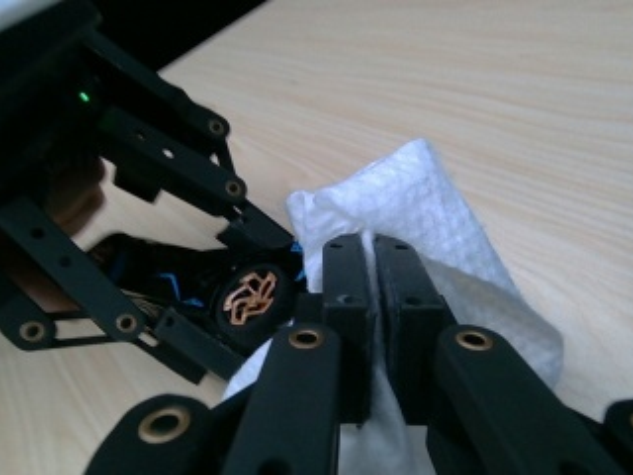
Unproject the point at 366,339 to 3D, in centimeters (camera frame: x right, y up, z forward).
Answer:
(0.9, -1.8, 7.5)

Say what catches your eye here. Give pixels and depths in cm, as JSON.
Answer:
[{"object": "soft white wipe", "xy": [418, 208], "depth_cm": 11.9}]

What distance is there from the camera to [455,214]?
0.388ft

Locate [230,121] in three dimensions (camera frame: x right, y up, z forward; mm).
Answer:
(-73, 98, 366)

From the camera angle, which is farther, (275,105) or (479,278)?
(275,105)

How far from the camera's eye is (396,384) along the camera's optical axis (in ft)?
0.252

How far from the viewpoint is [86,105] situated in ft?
0.404

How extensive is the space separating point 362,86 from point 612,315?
24.1cm

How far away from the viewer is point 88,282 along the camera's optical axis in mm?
118

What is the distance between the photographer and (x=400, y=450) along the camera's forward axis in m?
0.076

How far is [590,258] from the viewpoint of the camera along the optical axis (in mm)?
174

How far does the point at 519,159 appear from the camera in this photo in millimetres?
225

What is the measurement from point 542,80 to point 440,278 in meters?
0.219

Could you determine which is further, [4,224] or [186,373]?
[186,373]

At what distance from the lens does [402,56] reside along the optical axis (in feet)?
1.131

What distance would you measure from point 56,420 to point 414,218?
0.201 metres

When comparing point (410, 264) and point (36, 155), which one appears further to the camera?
point (36, 155)

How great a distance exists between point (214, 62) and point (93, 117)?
1.288ft
